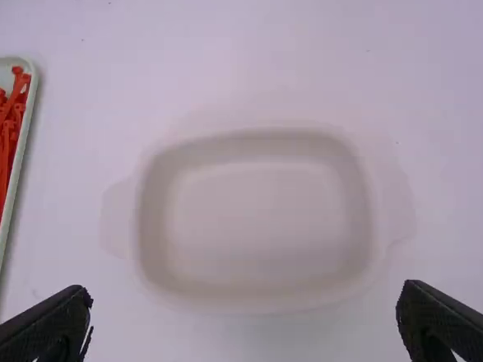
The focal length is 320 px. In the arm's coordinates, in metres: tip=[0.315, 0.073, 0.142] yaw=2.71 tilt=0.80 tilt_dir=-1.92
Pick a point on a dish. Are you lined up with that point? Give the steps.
Dish: pixel (258, 143)
Spot straight below the gripper: (263, 300)
Gap right in the image ≈ -0.002 m
Gap up in the image ≈ 0.128 m
Image right, in the arm's axes = (cos(yaw), sin(yaw)) = (cos(2.71), sin(2.71)) = (-0.908, 0.418)
Image up, in the arm's axes = (-sin(yaw), cos(yaw)) = (-0.418, -0.908)
Move = gap right * image right + gap up * image up = -0.002 * (-0.908, 0.418) + 0.128 * (-0.418, -0.908) = (-0.052, -0.117) m
New position = tip + move = (0.315, 0.073) + (-0.052, -0.117) = (0.263, -0.044) m
Distance to move = sqrt((-0.052)^2 + (-0.117)^2) = 0.128 m
Lined up (within 0.02 m)? 0.128 >= 0.02, so no
